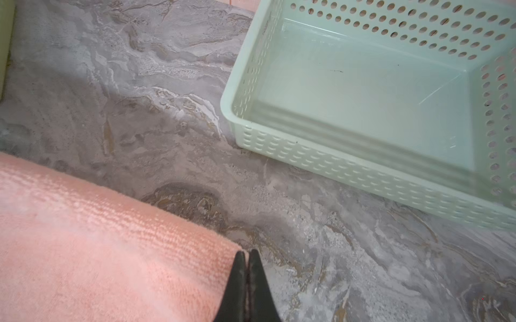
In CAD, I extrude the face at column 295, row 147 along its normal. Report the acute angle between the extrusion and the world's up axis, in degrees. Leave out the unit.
84

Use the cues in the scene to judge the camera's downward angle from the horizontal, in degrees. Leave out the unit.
73

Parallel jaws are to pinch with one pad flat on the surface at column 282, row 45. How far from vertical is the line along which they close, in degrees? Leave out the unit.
1

